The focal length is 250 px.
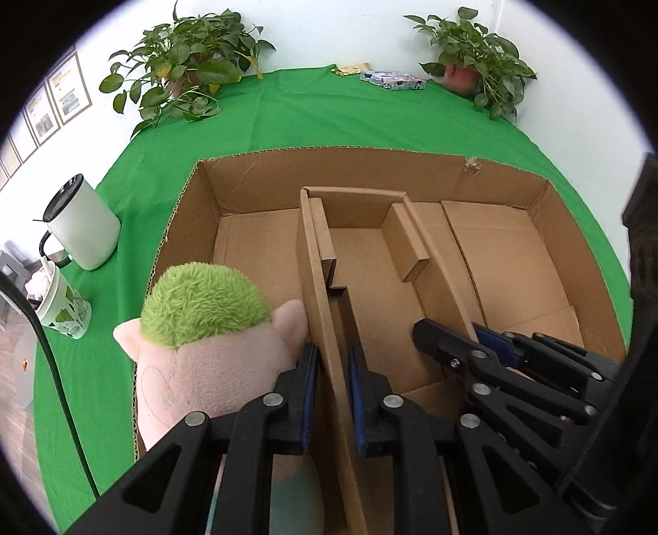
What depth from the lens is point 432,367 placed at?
0.489ft

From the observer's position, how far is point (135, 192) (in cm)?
29.4

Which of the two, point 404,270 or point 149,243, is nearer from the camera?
point 404,270

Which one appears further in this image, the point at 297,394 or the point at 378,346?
the point at 378,346

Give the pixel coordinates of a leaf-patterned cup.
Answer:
[66, 305]

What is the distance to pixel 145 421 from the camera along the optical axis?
0.068 m

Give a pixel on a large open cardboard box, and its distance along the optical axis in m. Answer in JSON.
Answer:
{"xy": [509, 172], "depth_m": 0.237}

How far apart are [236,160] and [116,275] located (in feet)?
0.659

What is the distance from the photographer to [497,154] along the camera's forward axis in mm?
404

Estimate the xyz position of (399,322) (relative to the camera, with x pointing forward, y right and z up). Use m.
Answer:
(0.163, 0.045, -0.025)

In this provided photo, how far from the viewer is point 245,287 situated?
0.106 meters

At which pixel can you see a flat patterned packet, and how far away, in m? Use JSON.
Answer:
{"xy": [393, 80], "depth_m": 0.520}

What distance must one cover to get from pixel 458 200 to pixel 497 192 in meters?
0.065

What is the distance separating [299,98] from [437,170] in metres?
0.416

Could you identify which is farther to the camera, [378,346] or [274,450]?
[378,346]

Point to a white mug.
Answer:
(82, 222)

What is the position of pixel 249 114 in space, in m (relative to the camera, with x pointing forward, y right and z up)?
(0.412, -0.167, 0.349)

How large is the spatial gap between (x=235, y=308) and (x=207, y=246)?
0.148 m

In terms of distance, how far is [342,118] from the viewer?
0.400 metres

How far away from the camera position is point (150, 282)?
0.419 ft

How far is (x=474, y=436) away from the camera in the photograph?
2.05 inches

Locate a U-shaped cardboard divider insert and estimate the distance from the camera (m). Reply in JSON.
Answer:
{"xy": [354, 202], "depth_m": 0.181}
